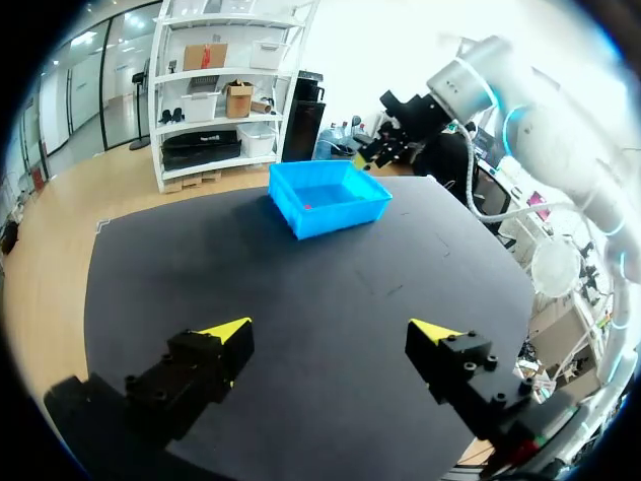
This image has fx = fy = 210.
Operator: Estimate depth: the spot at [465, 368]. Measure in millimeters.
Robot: Depth: 51 mm.
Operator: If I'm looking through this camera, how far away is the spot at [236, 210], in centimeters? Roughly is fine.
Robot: 41 cm.
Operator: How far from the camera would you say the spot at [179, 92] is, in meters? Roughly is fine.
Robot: About 1.10 m.
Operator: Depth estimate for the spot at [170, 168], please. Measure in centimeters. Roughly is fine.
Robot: Approximately 138 cm.
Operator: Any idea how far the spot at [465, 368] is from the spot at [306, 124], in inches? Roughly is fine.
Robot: Roughly 85 in in a straight line.
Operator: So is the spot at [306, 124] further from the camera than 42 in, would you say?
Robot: yes
